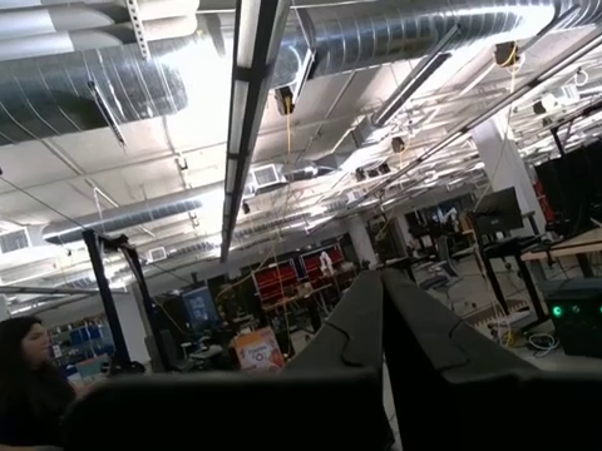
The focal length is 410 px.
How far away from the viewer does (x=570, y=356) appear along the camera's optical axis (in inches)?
126.71

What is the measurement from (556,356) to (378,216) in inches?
108.67

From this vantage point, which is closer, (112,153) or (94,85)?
(94,85)

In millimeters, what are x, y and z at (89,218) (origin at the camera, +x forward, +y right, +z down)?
(4740, -2349, -78)

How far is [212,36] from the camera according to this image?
86.53 inches

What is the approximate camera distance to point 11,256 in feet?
15.24

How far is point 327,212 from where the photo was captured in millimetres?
5452

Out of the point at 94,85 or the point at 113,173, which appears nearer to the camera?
the point at 94,85

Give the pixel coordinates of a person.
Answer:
[14,377]

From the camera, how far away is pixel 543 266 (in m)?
3.47

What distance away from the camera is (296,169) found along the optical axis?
5.38 meters

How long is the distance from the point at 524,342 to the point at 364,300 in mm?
4249

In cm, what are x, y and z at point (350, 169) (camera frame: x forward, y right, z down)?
(541.3, 67.0, -74.6)

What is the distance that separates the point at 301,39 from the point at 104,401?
2.67 metres

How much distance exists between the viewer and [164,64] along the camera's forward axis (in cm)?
223.0

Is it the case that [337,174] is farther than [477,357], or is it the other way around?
[337,174]

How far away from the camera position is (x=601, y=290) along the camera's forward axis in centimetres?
297.7

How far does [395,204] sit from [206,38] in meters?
3.81
